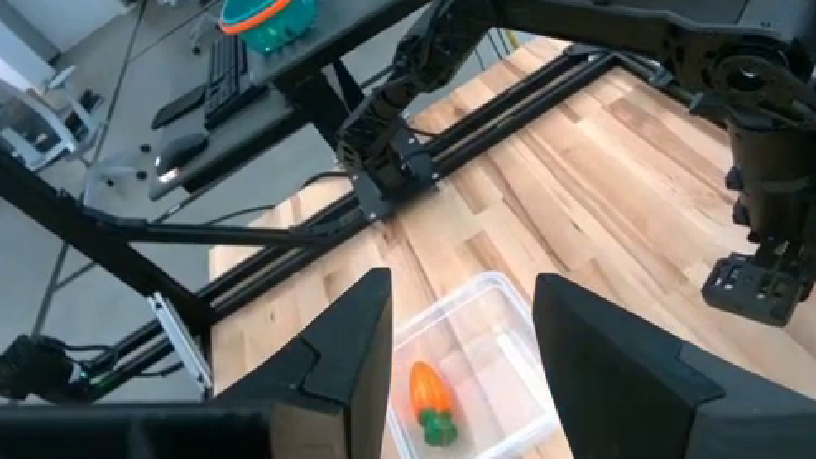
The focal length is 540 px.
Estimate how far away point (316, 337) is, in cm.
7.5
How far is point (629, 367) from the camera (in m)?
0.071
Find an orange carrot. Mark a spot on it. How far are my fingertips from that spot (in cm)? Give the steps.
Where the fingertips would meet: pixel (456, 293), depth ≈ 10.9 cm
Orange carrot: pixel (432, 400), depth ≈ 53.1 cm
Forward = object depth - fingertip depth = 53.1 - 10.9 = 42.2 cm
Right of the fingertips ≈ 1.8 cm
Down from the fingertips ≈ 17.8 cm
Distance = sqrt(forward^2 + right^2 + down^2) = sqrt(42.2^2 + 1.8^2 + 17.8^2) = 45.8 cm
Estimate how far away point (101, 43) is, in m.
5.523
